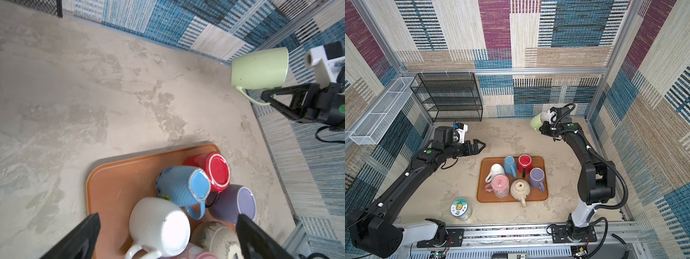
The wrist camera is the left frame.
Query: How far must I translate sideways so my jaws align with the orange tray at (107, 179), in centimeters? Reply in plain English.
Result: The side-to-side move that centers the gripper on the orange tray at (107, 179) is 11.5 cm left.
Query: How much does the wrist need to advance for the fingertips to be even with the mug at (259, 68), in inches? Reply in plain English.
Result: The approach depth from the fingertips to the mug at (259, 68) is about 10.2 in.
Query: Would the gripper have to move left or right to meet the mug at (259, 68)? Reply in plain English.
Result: Horizontally, the mug at (259, 68) is offset from the gripper to the right.
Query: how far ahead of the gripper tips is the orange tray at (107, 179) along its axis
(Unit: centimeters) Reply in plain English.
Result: The forward distance from the fingertips along the gripper's axis to the orange tray at (107, 179) is 15.0 cm.
